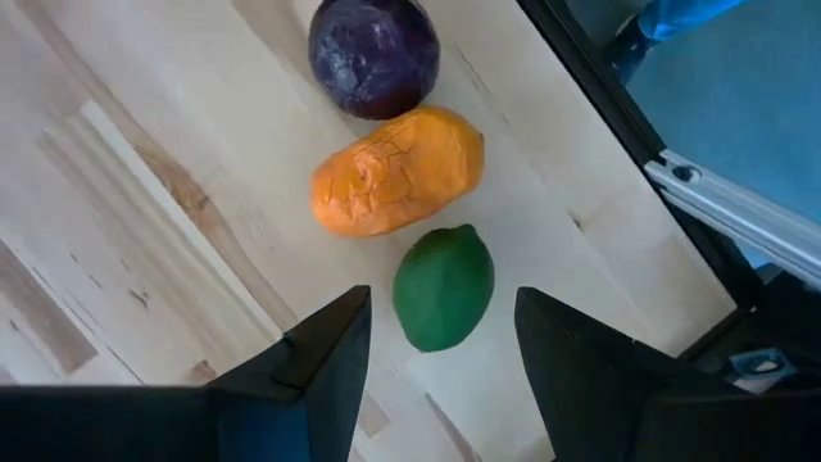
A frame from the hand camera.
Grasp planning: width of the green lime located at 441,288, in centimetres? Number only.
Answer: 5.5
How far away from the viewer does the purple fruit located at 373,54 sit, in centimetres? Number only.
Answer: 18.3
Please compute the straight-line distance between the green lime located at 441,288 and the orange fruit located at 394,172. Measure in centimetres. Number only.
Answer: 5.9
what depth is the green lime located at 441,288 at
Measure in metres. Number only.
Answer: 0.199
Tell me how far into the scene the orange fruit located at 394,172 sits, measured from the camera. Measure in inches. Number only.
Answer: 7.2
